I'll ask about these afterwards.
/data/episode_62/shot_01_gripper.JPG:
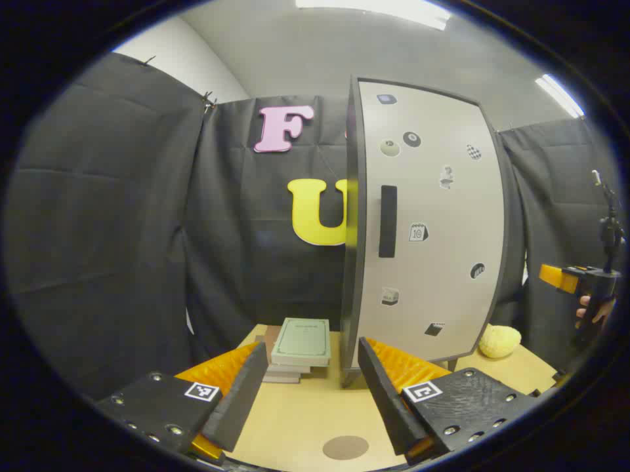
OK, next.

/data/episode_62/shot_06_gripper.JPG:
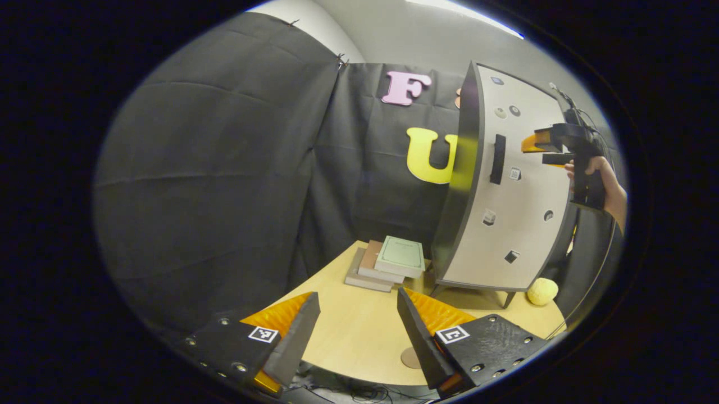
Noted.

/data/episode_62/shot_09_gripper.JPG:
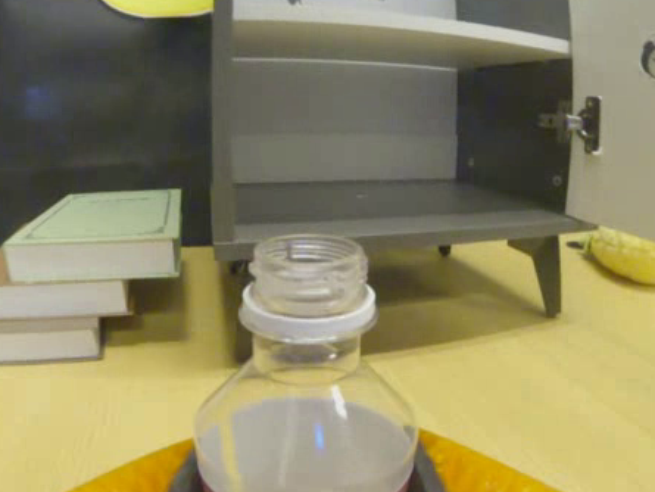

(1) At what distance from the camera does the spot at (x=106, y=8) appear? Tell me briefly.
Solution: About 62.4 cm.
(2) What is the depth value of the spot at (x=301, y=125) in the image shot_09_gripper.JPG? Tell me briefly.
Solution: Around 59.7 cm.
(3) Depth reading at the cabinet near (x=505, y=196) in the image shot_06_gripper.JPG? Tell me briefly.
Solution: 34.7 cm from the camera.
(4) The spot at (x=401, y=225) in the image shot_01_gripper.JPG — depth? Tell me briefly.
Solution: Estimated at 37.3 cm.
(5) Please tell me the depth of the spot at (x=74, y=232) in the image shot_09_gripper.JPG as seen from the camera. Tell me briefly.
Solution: Roughly 41.4 cm.
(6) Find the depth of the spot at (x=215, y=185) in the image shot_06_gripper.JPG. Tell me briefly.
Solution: Depth: 51.2 cm.
